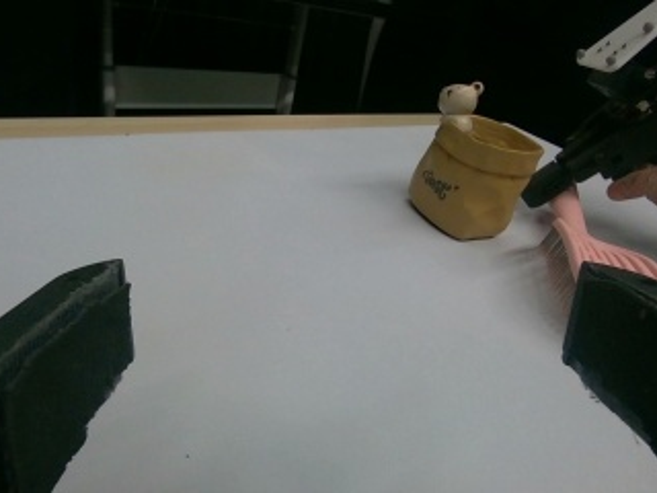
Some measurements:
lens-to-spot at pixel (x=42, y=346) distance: 5.8 cm
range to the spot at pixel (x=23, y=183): 27.7 cm
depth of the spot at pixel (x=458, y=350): 24.2 cm
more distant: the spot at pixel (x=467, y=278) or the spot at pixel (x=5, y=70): The spot at pixel (x=5, y=70)
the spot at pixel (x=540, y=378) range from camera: 23.9 cm
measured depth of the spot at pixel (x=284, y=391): 19.2 cm
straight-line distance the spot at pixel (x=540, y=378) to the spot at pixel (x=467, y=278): 8.4 cm
